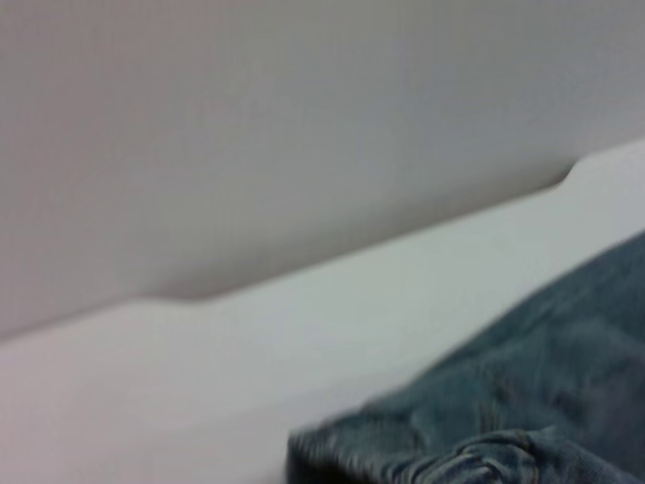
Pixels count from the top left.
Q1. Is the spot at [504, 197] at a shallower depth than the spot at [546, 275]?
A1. No

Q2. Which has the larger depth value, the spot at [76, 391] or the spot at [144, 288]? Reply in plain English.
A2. Farther: the spot at [144, 288]

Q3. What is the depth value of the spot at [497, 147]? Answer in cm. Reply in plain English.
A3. Somewhere near 50.8 centimeters.

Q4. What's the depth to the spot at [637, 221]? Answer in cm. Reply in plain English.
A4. 48.3 centimeters from the camera.

